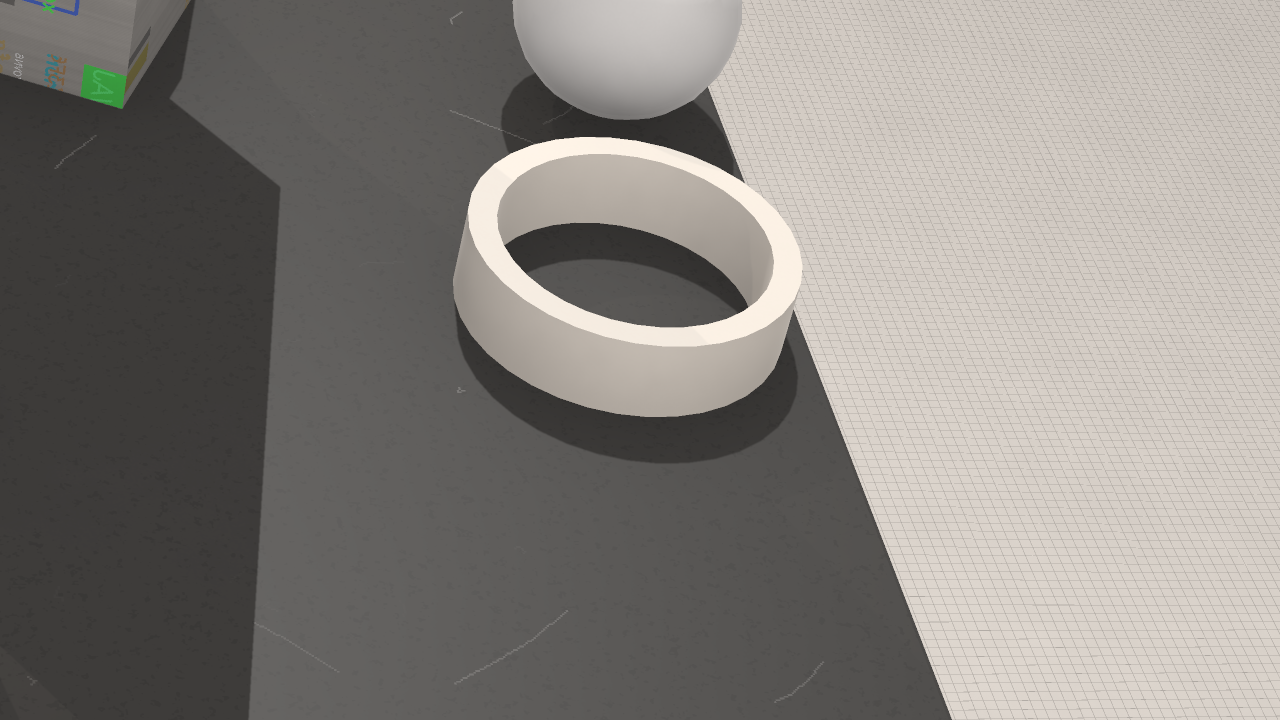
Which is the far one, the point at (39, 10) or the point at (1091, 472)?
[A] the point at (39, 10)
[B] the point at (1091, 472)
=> [B]
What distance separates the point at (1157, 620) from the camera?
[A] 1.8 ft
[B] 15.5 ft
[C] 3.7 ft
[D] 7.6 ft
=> [D]
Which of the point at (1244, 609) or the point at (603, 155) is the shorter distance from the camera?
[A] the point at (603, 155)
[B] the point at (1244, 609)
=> [A]
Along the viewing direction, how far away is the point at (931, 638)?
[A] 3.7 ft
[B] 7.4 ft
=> [B]
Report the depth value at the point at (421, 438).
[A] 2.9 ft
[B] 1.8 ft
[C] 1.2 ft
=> [A]
